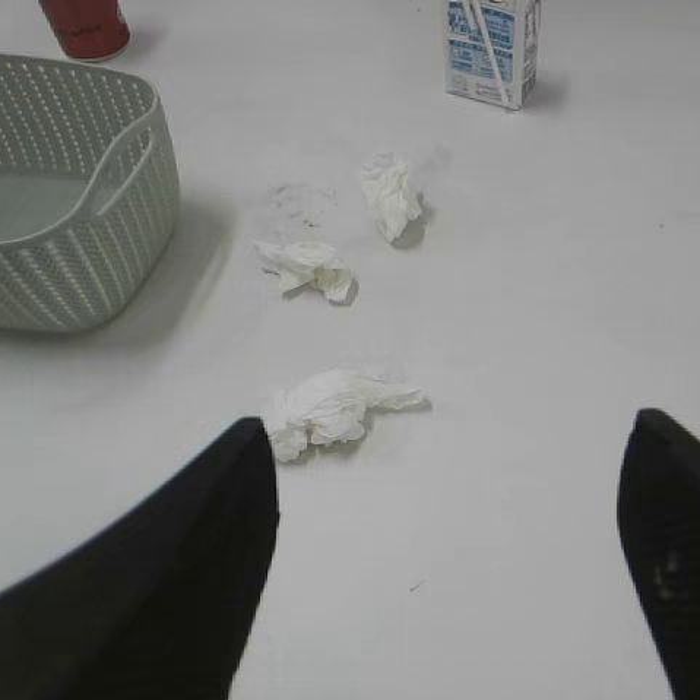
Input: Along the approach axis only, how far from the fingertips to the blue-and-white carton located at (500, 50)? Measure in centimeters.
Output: 43.7 cm from the fingertips.
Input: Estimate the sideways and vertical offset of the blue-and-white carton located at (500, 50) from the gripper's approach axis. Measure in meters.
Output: It's 0.043 m to the right and 0.039 m up.
